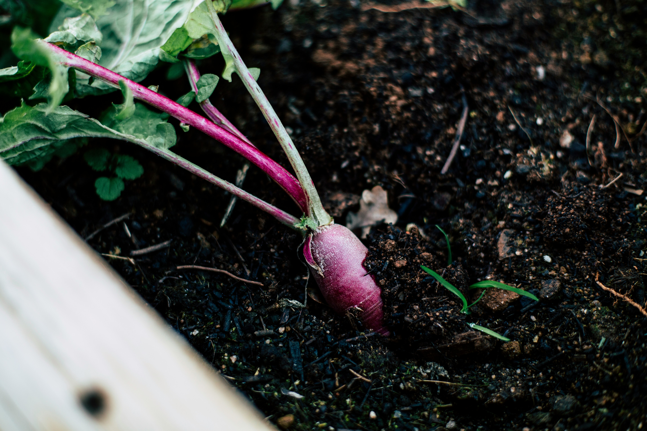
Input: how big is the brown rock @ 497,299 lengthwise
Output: I'd guess 0.7 inches.
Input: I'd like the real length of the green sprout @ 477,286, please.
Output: It measures roughly 2.0 inches.
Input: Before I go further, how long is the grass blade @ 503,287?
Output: Approximately 1.1 inches.
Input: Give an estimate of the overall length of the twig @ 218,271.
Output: Around 1.6 inches, longest side.
